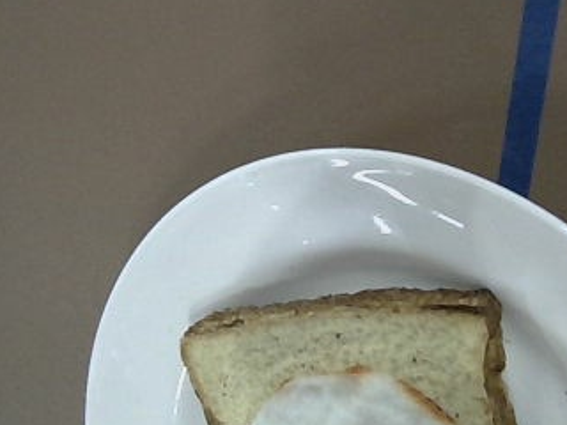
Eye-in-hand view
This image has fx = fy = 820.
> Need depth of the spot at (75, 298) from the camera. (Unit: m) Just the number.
0.341
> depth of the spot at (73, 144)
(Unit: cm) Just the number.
32.9
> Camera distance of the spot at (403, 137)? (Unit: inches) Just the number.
10.1
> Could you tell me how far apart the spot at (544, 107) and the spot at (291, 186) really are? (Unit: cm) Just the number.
7.7
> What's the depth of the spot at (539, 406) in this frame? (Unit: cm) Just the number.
23.9
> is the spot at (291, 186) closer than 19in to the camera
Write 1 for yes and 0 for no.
1
